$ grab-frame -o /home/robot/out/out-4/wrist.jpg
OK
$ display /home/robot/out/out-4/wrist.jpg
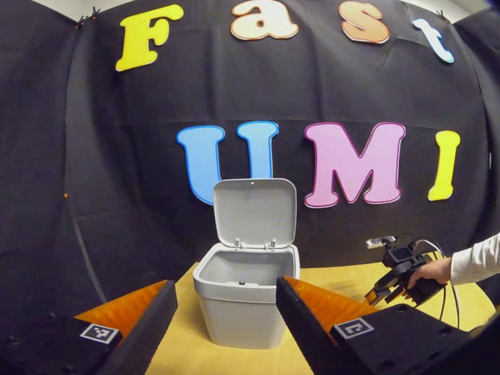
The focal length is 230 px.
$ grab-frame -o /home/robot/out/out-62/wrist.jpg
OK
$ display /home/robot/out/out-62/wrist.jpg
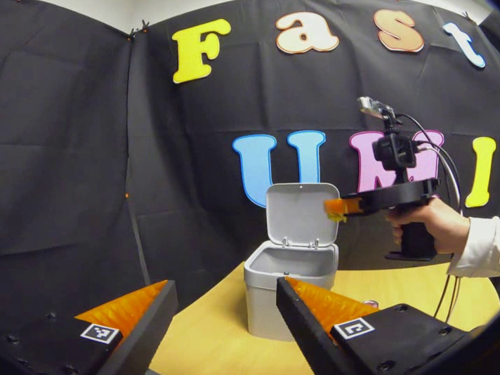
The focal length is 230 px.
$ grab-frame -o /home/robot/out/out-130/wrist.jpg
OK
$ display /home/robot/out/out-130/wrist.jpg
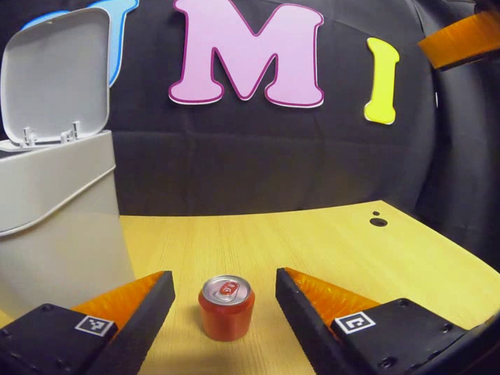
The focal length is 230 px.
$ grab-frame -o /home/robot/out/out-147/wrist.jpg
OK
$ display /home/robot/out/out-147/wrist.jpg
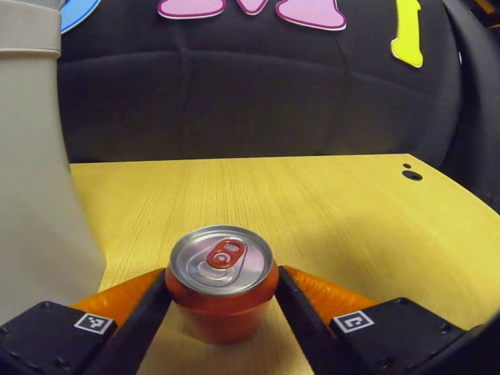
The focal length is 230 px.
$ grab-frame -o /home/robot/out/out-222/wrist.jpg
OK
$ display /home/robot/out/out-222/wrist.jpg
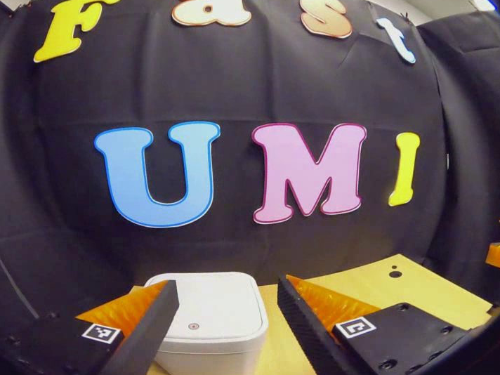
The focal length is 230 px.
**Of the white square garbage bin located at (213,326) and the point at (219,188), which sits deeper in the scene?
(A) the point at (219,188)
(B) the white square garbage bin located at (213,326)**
(A) the point at (219,188)

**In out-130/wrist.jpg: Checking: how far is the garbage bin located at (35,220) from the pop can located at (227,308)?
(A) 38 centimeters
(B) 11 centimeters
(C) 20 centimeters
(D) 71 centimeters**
(C) 20 centimeters

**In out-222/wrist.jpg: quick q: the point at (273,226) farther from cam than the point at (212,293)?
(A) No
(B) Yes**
(B) Yes

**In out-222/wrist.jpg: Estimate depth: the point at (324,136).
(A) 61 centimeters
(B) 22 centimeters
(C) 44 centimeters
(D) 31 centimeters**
(A) 61 centimeters

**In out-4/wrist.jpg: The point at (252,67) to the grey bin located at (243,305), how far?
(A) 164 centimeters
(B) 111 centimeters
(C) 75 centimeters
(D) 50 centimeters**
(C) 75 centimeters

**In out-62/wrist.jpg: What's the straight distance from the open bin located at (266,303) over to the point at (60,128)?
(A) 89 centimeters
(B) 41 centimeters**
(A) 89 centimeters

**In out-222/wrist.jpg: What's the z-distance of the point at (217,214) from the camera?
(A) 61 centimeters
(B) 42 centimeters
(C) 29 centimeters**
(A) 61 centimeters

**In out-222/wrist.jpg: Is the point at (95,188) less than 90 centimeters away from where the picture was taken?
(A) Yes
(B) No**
(A) Yes

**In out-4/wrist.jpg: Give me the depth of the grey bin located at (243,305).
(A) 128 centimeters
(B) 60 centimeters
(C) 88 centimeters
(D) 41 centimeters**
(D) 41 centimeters

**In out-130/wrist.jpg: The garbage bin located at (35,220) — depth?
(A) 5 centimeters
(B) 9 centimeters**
(B) 9 centimeters

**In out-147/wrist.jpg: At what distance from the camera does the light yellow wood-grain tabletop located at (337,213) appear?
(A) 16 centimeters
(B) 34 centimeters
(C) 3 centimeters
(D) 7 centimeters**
(B) 34 centimeters

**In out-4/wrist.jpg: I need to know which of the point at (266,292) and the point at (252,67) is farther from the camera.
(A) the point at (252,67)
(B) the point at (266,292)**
(A) the point at (252,67)

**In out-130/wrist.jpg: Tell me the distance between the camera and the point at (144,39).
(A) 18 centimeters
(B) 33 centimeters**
(B) 33 centimeters

